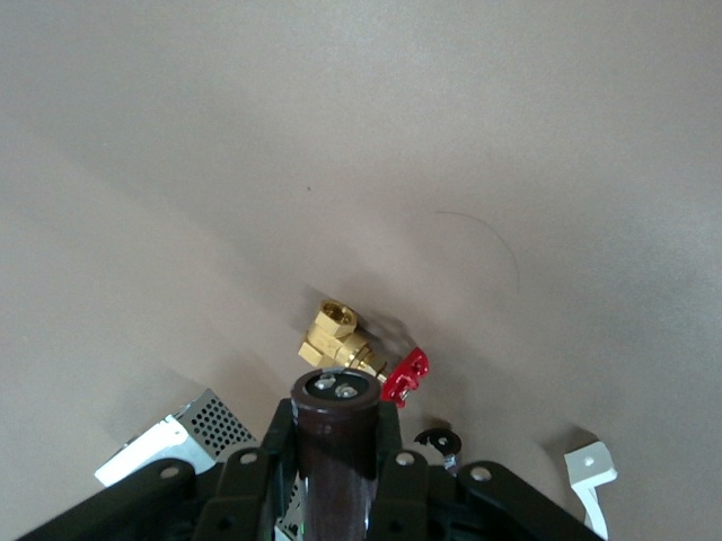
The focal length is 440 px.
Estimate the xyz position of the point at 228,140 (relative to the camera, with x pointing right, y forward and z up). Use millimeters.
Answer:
(-79, 253, 79)

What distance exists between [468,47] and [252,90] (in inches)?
4.62

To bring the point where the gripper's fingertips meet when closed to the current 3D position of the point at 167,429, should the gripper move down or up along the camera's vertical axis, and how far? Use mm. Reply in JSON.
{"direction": "down", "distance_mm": 38}

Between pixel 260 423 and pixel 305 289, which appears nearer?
pixel 305 289

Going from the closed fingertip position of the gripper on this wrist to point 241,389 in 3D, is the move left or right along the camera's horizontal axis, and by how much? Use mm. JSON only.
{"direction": "left", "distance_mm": 76}

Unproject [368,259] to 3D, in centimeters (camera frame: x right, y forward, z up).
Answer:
(0.2, 25.8, 0.9)

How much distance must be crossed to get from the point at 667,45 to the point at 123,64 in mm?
283

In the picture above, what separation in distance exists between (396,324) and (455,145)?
0.356 feet

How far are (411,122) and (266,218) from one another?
0.101 metres

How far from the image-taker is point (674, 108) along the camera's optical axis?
0.203 m

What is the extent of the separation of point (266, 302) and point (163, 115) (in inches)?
5.04

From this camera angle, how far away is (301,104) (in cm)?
23.8

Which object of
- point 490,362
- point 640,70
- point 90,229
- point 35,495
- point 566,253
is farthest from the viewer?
point 35,495

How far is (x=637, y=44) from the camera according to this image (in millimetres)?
199

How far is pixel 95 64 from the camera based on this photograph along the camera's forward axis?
0.256 meters

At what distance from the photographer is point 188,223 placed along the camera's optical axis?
0.276 metres

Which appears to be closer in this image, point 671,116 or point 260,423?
point 671,116

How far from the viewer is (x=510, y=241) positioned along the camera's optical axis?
23.8cm

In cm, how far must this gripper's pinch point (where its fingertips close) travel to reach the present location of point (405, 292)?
11.4

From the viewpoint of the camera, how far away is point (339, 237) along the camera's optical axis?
0.258 meters

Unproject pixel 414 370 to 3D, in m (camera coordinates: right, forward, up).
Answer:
(0.028, 0.244, -0.053)

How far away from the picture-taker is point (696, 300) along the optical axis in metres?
0.228

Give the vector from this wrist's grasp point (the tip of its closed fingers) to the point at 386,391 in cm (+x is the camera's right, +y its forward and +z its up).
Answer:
(2.2, 6.5, 0.1)

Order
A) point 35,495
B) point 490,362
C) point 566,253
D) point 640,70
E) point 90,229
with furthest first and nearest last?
point 35,495, point 90,229, point 490,362, point 566,253, point 640,70

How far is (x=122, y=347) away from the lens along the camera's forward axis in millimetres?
319

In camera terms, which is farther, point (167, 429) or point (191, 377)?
point (191, 377)
